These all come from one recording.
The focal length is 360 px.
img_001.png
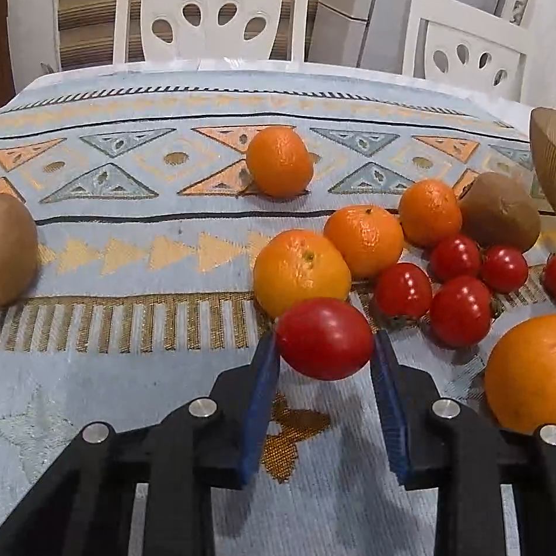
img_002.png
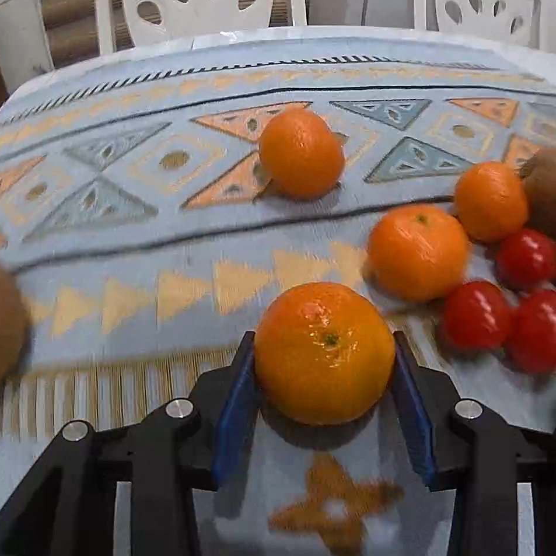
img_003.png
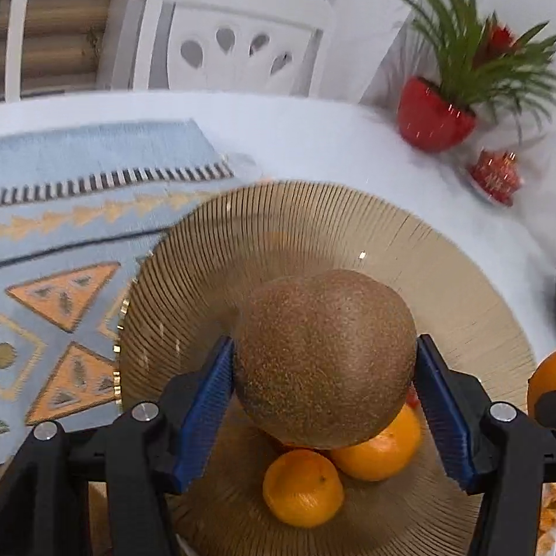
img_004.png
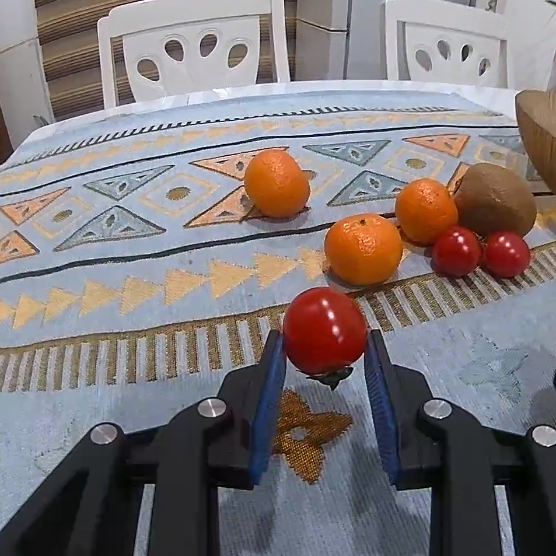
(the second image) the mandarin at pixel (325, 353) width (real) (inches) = 1.6
